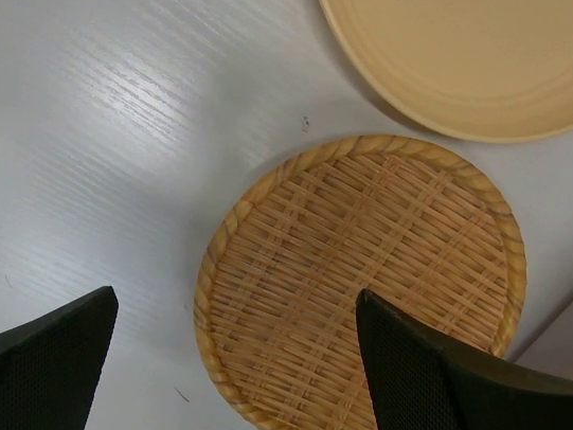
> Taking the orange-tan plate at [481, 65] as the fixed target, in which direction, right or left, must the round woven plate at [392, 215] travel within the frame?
right
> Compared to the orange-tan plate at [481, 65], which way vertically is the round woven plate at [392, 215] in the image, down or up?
down
